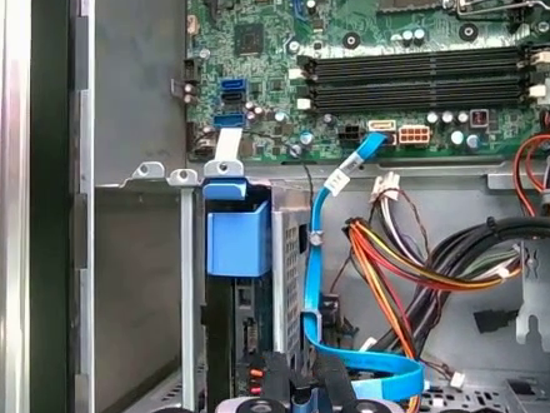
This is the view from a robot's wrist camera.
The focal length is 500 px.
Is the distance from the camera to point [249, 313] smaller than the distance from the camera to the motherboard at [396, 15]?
yep
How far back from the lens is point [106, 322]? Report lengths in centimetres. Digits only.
26.0
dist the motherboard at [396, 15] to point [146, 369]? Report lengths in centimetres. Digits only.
27.7
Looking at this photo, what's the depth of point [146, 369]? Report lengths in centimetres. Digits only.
29.8
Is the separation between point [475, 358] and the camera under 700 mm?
yep
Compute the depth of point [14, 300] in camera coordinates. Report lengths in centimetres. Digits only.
41.6
